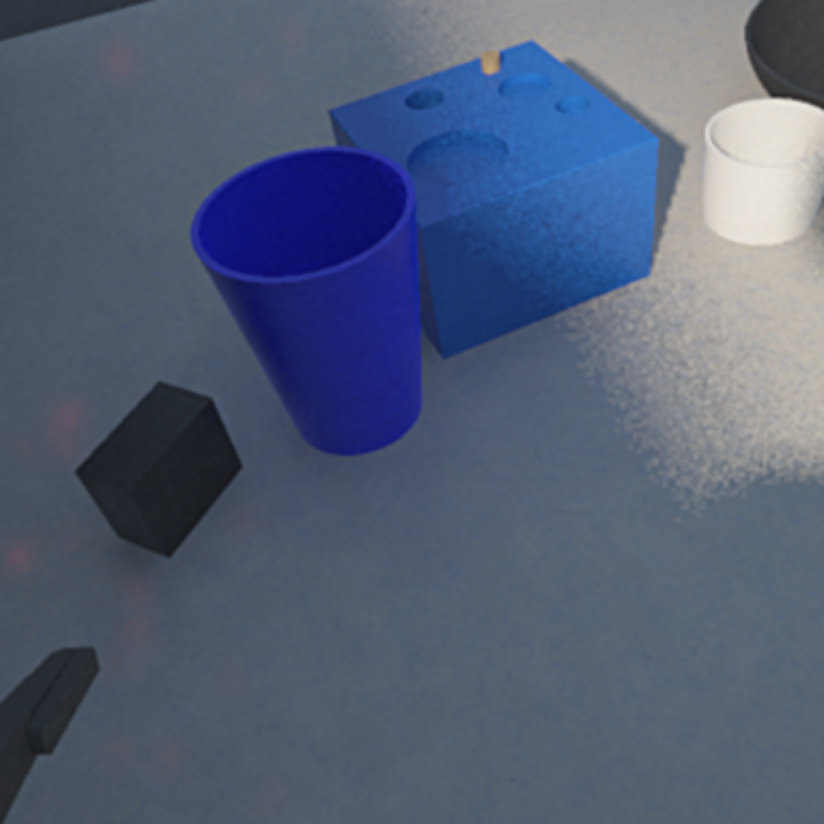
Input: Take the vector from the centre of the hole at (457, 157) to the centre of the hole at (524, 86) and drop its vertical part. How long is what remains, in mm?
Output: 66
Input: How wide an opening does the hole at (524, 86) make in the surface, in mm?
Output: 26
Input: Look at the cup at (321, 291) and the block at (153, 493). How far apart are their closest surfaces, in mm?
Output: 24
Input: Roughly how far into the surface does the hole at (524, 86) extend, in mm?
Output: 4
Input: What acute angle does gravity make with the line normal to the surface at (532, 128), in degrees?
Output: 0
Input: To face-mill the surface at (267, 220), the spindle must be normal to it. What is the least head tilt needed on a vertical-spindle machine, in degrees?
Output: 83
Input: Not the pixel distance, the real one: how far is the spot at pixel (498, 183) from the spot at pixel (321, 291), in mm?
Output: 117
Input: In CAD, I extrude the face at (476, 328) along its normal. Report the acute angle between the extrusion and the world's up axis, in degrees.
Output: 90
